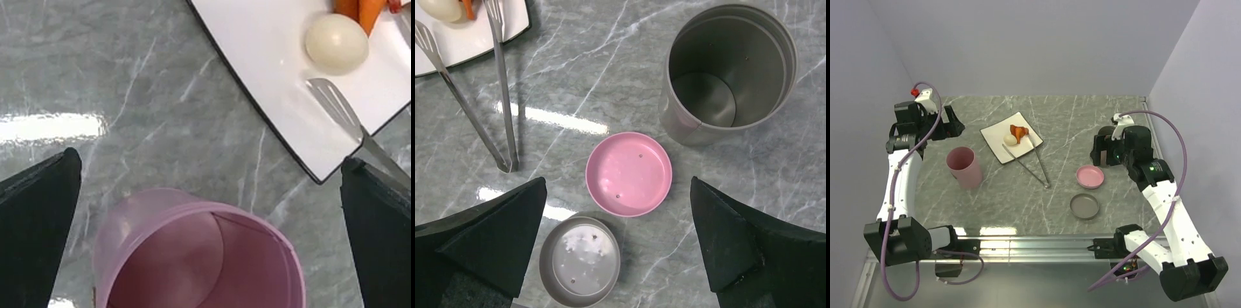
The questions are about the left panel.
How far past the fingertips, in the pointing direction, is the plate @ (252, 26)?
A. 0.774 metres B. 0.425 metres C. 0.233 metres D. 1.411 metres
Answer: C
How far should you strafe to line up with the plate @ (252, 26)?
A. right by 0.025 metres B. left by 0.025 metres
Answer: A
